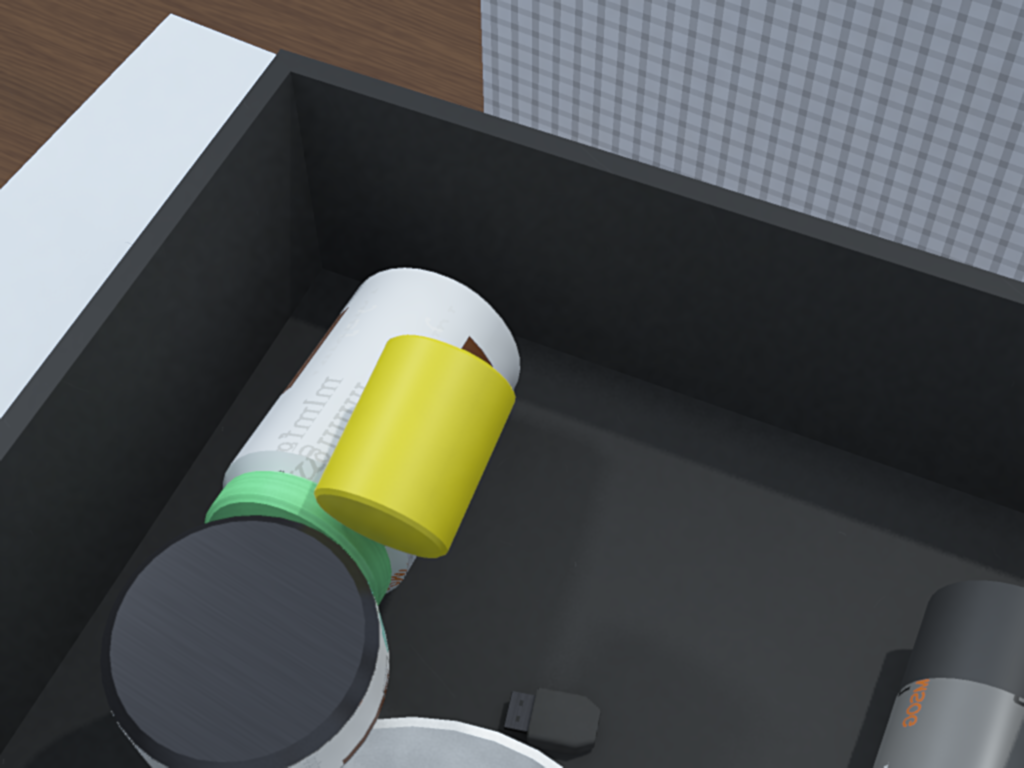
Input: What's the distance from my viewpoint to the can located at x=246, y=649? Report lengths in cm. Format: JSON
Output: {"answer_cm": 48.3}
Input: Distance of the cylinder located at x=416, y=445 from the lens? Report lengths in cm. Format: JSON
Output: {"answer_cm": 50.3}
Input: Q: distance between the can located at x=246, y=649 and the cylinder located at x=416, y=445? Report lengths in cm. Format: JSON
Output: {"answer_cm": 8.1}
